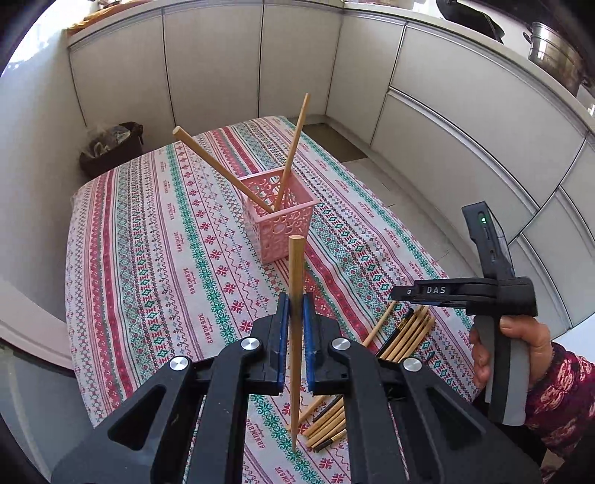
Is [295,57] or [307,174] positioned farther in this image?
[295,57]

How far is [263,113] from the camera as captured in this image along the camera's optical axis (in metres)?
0.994

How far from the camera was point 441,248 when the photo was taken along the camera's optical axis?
30.57 inches

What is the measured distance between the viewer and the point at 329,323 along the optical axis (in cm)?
9.2

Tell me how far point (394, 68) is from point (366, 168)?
0.498 metres

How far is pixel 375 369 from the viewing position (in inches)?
2.48

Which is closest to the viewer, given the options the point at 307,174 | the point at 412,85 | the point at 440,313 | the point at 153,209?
the point at 440,313

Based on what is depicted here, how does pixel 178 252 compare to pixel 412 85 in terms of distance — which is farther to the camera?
pixel 412 85

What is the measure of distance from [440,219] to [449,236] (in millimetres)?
80

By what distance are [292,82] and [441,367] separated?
1.190m

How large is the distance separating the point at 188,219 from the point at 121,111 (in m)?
0.771

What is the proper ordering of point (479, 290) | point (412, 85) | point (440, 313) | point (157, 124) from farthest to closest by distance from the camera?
point (157, 124)
point (412, 85)
point (440, 313)
point (479, 290)

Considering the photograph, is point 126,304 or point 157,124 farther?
point 157,124

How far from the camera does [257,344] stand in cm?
7.6

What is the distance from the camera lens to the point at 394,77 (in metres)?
0.673

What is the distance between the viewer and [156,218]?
0.335 meters

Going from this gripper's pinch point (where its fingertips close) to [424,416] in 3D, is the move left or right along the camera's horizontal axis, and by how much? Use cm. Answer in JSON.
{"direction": "right", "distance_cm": 3.4}

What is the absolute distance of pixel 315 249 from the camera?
337 millimetres

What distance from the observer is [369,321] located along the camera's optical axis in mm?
275

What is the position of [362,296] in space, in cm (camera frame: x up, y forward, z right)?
(-7.3, 29.8, 8.8)

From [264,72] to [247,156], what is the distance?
0.684 m

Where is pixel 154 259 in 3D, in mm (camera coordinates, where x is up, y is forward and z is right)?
(-24, 294, -213)

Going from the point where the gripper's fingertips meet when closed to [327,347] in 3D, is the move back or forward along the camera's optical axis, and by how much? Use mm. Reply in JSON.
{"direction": "back", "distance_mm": 54}

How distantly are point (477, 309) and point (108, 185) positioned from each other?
0.639 meters

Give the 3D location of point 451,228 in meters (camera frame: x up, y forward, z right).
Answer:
(0.059, 0.759, 0.608)

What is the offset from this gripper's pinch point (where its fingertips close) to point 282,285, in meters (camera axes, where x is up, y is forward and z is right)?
(-0.021, 0.168, -0.019)

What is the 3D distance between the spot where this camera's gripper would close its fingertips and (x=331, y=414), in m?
0.177
